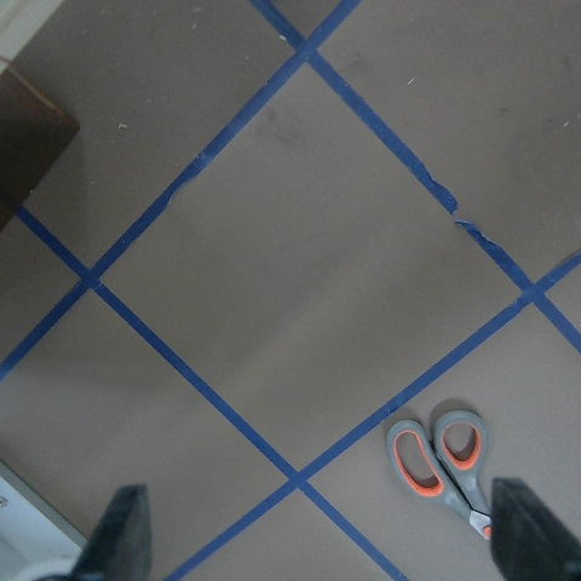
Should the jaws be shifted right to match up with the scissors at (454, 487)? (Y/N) Y
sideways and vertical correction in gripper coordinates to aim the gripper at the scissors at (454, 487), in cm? 12.8 cm right, 12.5 cm down
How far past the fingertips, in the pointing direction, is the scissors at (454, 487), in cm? 27.3 cm
